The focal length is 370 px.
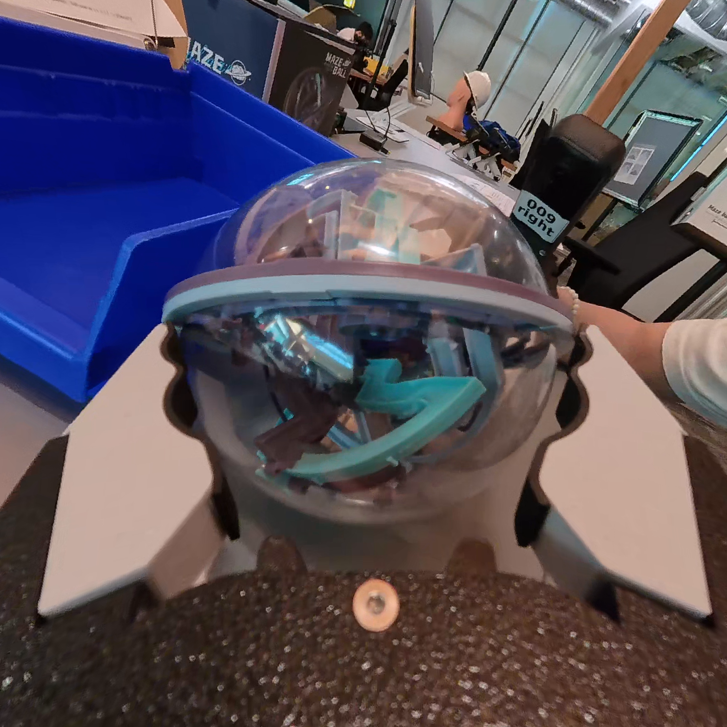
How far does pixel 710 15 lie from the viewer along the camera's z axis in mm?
3341

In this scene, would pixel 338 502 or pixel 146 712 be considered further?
pixel 338 502

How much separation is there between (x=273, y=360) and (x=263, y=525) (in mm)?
103

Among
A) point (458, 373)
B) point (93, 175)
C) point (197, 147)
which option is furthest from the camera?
point (197, 147)

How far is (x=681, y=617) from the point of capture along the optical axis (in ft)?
0.172

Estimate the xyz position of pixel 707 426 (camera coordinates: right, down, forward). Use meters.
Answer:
(2.670, 0.484, 2.799)

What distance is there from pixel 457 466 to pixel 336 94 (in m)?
0.605

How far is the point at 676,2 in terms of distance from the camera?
2657mm

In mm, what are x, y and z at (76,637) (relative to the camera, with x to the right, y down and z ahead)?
(-38, 37, 54)

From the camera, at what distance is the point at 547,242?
0.270m

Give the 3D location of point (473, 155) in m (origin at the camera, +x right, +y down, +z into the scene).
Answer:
(0.491, -0.920, 1.594)

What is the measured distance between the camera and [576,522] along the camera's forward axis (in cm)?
6.4

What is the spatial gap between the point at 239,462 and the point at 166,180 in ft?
1.188

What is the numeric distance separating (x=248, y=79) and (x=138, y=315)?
42.9 centimetres

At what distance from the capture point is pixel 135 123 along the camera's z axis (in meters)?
0.328

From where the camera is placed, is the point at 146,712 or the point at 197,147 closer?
the point at 146,712

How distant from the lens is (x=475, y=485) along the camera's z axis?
13.2 centimetres

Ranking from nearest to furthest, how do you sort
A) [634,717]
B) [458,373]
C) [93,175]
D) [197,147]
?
[634,717], [458,373], [93,175], [197,147]

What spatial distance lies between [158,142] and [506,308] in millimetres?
397

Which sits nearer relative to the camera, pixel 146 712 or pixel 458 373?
pixel 146 712

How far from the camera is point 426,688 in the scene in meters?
0.044

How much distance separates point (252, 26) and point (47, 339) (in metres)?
0.453

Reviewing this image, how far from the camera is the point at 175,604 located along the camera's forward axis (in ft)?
0.172
